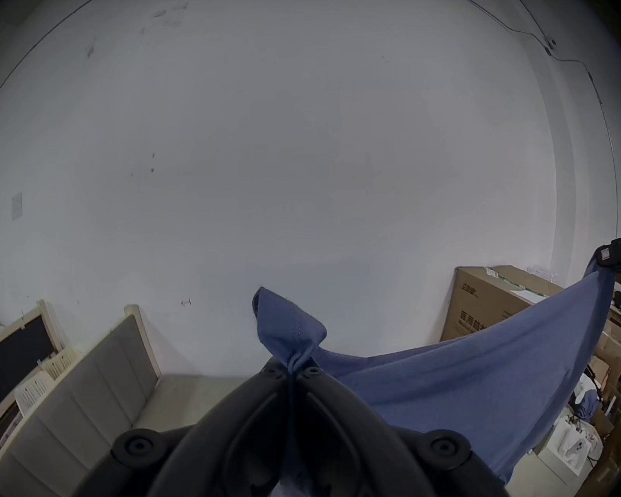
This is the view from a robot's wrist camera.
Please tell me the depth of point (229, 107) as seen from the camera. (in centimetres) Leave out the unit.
68.4
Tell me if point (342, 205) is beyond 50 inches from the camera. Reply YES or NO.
NO
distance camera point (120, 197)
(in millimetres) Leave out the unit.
676
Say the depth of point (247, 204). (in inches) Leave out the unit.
30.4
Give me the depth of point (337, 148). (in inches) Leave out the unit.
30.4
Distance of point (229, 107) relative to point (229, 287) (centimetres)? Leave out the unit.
70.9
